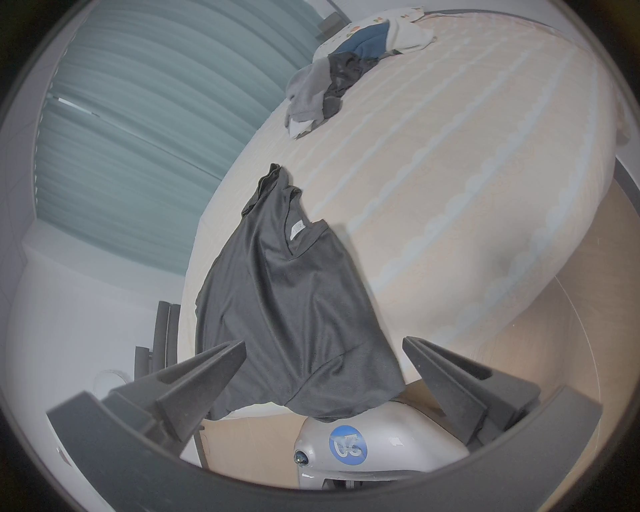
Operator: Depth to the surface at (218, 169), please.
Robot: 54.2 in
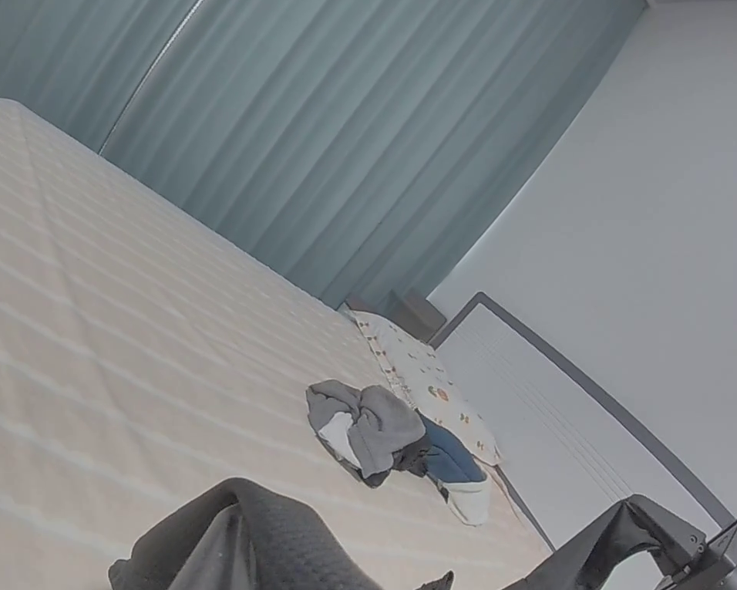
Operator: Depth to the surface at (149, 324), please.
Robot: 21.8 in
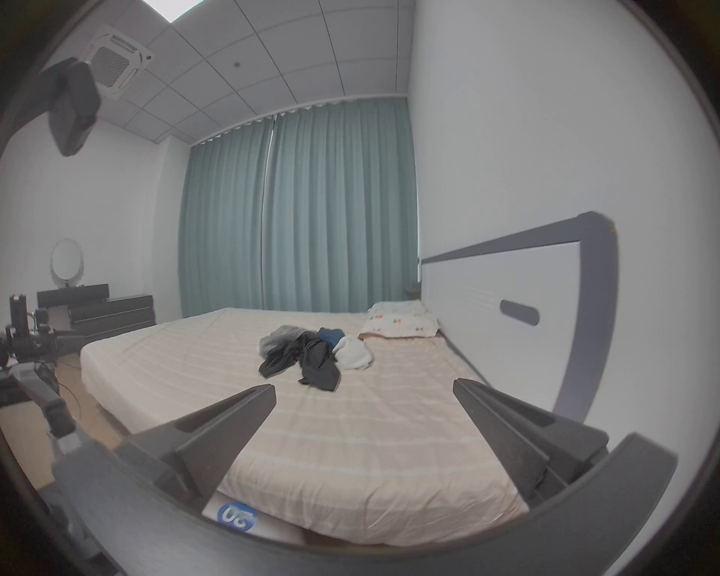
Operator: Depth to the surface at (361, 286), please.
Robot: 77.7 in
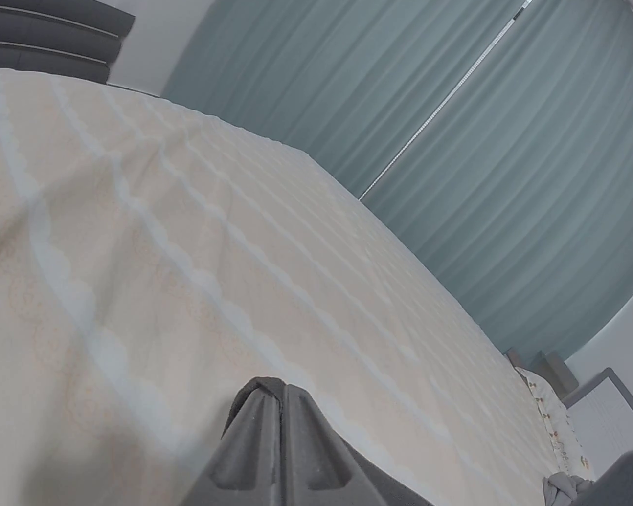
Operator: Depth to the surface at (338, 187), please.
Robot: 36.7 in
